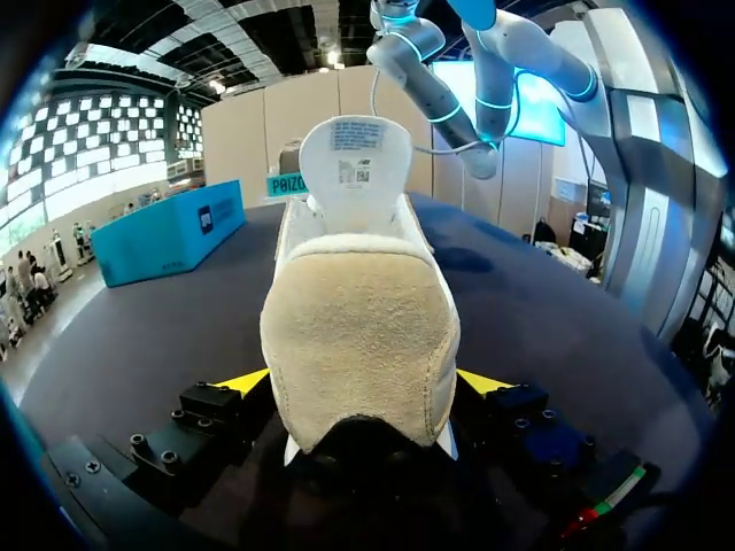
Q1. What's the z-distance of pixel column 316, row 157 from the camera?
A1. Looks like 13.9 centimeters.

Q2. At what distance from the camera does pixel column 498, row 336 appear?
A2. Close to 19.1 centimeters.

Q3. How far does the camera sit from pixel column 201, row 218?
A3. 39.4 centimeters from the camera.

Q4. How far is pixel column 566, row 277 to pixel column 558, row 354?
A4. Around 19.4 centimeters, point to point.

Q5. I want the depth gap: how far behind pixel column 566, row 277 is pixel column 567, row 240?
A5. 164.9 centimeters, approximately.

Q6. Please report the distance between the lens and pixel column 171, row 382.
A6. About 14.7 centimeters.

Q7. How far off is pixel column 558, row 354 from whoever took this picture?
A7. Maybe 15.8 centimeters.

